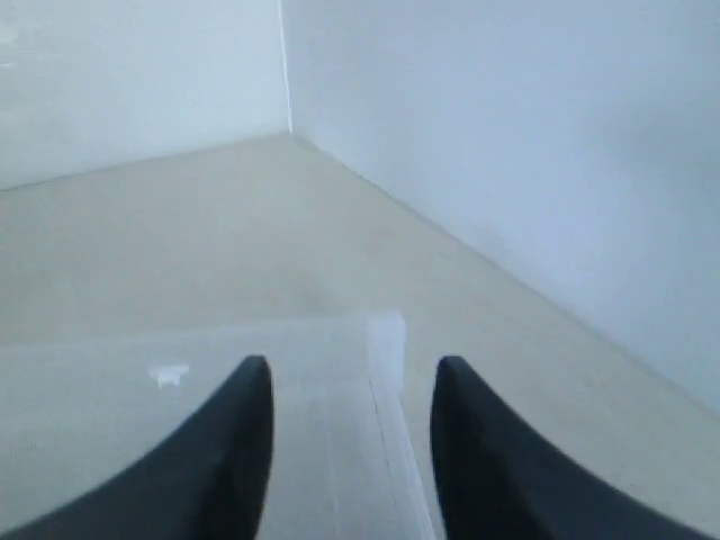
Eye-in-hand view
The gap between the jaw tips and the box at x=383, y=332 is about 0.319 m.
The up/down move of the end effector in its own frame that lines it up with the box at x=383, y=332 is 0.143 m down.
